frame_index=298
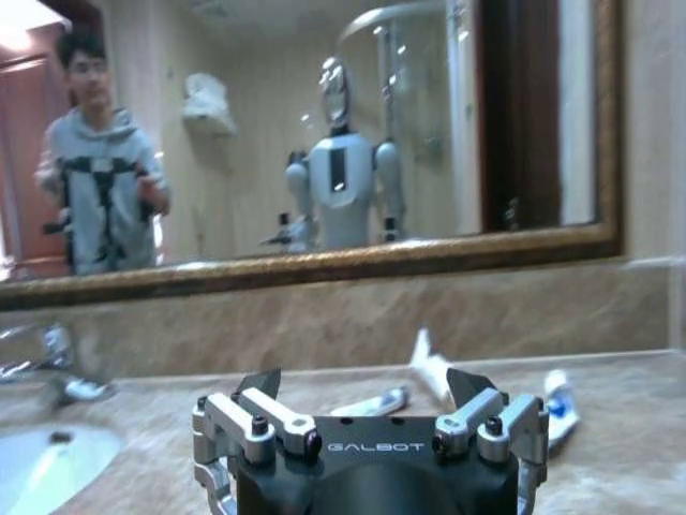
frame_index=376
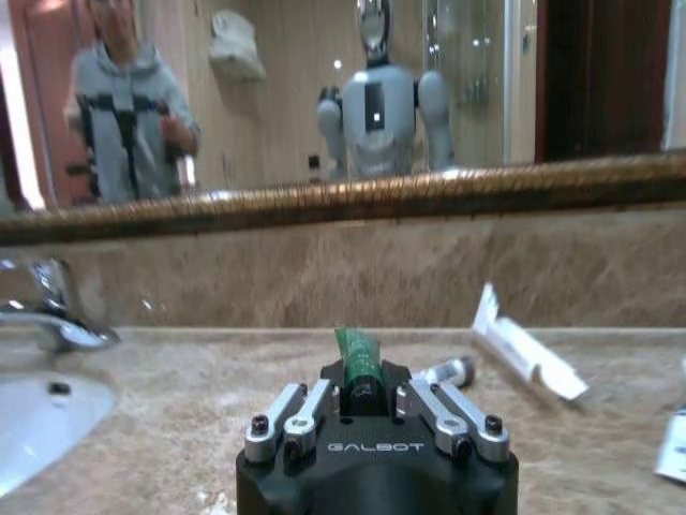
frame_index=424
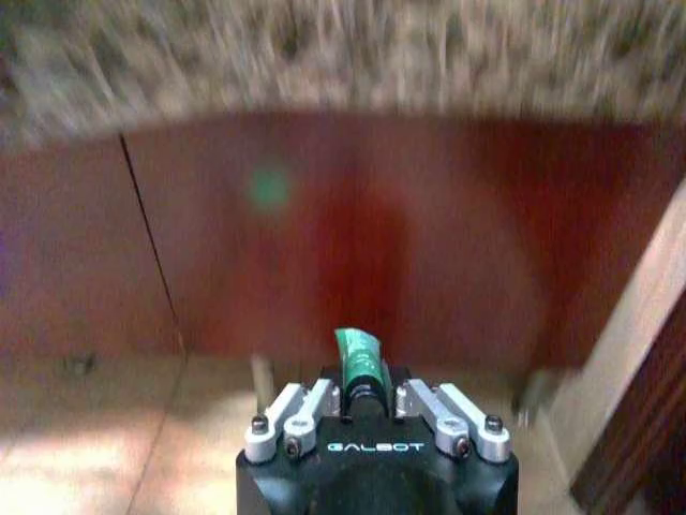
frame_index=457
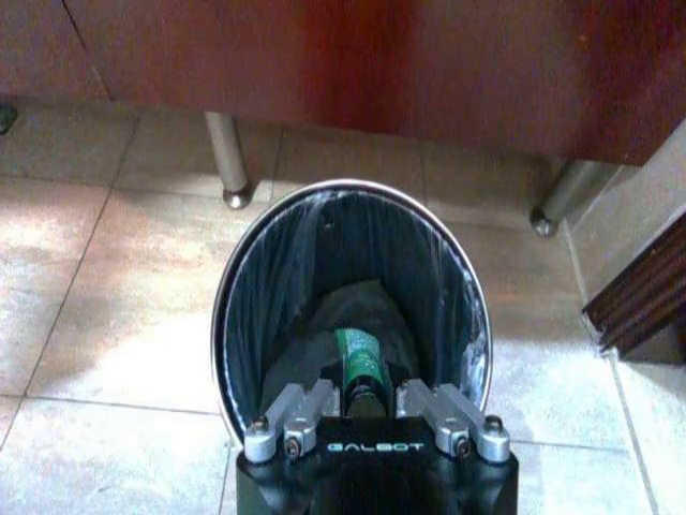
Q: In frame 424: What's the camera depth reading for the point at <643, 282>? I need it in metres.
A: about 0.5 m
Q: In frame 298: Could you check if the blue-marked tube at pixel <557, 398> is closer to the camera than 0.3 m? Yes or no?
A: no
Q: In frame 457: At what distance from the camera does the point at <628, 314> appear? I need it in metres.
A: about 0.5 m
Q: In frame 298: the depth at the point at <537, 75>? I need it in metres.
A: about 1.4 m
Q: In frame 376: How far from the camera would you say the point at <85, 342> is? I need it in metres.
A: about 0.6 m
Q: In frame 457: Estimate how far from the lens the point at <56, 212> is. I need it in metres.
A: about 0.6 m
